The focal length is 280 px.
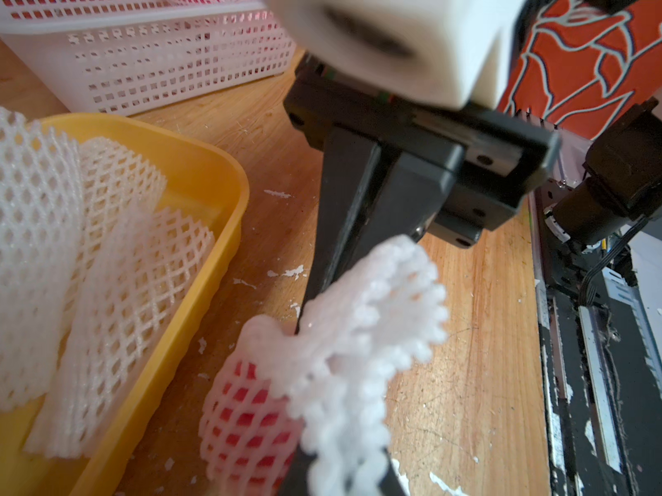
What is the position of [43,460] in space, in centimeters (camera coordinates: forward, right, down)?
(16.0, -15.4, 10.7)

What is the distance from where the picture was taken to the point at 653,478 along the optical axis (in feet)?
0.70

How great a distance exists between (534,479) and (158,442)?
0.839 feet

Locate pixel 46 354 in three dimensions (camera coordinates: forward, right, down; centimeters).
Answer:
(15.4, -14.9, 5.2)

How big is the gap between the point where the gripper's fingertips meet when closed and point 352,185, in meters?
0.07

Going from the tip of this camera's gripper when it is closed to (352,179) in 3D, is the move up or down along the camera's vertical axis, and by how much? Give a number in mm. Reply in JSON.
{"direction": "up", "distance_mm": 71}

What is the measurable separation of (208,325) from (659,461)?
377 mm

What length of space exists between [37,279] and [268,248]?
147 millimetres

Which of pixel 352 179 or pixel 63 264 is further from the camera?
pixel 63 264

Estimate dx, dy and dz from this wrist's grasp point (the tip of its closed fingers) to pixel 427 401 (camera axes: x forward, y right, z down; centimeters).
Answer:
(11.8, 7.0, 6.3)

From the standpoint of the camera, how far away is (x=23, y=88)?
310mm

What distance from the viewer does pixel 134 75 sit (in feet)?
0.91

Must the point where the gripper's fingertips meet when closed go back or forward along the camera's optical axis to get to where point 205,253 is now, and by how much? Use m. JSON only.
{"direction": "forward", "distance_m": 0.098}

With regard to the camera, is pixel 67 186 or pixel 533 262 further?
pixel 533 262

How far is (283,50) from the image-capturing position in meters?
0.39

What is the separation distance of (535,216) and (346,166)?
0.39 metres

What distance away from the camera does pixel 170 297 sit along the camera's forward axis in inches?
6.66

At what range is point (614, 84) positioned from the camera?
0.47m

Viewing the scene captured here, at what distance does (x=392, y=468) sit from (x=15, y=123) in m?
0.21

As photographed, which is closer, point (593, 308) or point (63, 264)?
point (63, 264)

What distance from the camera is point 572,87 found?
1.635ft

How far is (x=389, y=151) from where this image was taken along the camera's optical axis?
0.10m

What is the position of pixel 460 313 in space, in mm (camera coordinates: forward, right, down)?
(262, 124, 58)

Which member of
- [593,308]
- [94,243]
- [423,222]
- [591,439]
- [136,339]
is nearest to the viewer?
[423,222]

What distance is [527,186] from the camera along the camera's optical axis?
0.10 meters

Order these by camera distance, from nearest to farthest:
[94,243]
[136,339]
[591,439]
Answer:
[136,339]
[94,243]
[591,439]

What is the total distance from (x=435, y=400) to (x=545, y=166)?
18.5cm
